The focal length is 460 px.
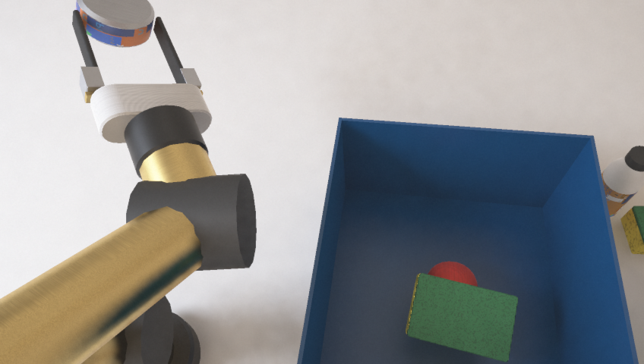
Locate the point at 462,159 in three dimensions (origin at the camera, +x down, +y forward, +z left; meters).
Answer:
(-0.030, 0.609, -0.185)

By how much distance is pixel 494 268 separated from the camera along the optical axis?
2.079ft

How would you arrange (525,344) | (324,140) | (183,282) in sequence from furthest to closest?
1. (324,140)
2. (183,282)
3. (525,344)

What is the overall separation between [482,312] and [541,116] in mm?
406

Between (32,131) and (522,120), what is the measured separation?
0.86 m

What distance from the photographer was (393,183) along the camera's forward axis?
0.68 metres

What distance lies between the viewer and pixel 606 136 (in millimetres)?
740

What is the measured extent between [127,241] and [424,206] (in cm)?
45.5

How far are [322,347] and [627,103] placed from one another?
64.2 cm

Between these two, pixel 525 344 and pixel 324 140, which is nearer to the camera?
pixel 525 344

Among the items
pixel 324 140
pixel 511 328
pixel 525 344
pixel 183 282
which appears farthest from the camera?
pixel 324 140

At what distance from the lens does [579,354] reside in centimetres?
51.4

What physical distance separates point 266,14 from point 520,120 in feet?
1.79

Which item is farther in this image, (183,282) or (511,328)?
(183,282)

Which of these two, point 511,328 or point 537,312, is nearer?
point 511,328

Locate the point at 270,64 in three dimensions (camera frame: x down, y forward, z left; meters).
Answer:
(-0.224, 0.882, 0.098)

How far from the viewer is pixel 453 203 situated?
27.24 inches

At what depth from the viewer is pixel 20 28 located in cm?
99.5

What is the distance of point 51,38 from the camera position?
3.183 feet

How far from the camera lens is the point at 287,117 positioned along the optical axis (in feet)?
2.65

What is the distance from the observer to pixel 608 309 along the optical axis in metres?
0.46

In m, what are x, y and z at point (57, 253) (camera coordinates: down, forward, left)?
(0.108, 0.697, 0.400)

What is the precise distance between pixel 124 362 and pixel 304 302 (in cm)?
24.4
